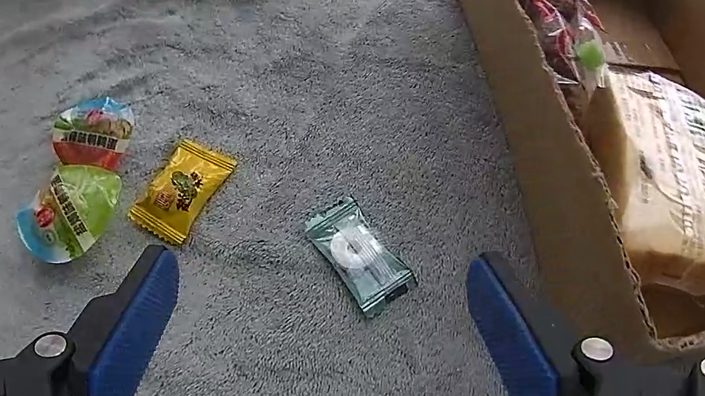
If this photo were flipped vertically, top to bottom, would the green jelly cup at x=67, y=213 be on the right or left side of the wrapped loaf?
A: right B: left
B
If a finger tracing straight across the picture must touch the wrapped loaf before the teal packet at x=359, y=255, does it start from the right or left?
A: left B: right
B
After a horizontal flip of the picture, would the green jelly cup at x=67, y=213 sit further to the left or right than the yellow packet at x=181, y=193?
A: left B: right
B
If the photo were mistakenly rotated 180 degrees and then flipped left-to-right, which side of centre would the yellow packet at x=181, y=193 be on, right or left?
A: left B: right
A
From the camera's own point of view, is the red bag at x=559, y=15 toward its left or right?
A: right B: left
A
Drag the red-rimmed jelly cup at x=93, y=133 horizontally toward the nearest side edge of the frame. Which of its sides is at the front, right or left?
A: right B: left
B
